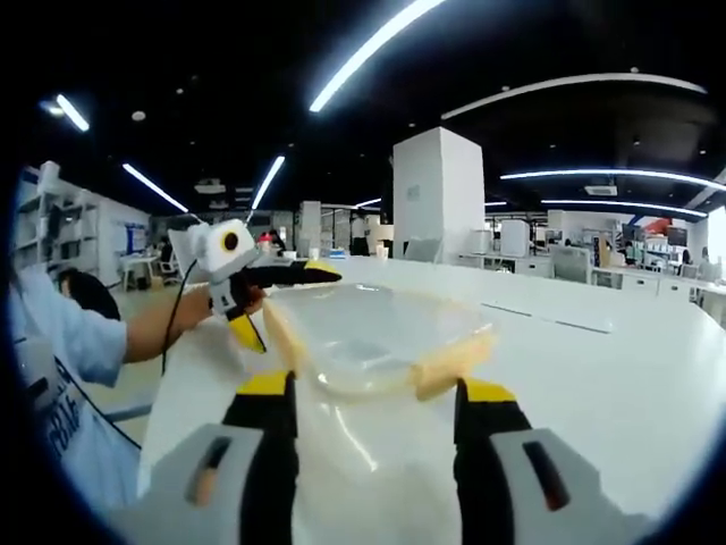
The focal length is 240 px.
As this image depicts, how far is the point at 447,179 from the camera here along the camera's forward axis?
2.906 meters

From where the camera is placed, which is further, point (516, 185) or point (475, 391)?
point (516, 185)

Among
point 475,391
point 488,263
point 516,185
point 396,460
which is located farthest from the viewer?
point 516,185

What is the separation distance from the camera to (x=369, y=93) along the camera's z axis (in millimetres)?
2375

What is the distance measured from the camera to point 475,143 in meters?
3.288

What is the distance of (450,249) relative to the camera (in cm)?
298.5

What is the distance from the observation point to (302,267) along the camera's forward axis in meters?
0.298

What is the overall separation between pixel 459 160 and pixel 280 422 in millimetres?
3638

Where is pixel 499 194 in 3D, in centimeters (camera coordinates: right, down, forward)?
(291.2, -190.7, 492.9)

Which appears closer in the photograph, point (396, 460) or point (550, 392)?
point (396, 460)

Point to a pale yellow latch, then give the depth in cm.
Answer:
[452,362], 10.6 cm

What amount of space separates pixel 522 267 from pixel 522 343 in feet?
7.371

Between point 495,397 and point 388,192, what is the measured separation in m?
4.313

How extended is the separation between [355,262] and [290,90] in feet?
8.313

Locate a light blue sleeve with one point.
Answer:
[74,341]

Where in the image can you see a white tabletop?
(614, 386)

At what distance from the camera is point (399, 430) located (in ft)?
0.481

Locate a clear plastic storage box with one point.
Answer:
(380, 335)

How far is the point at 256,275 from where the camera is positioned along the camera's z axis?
284 mm

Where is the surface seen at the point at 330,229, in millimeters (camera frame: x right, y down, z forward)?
(-1111, -1070, 5552)

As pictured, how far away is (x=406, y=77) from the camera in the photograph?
2.040 m
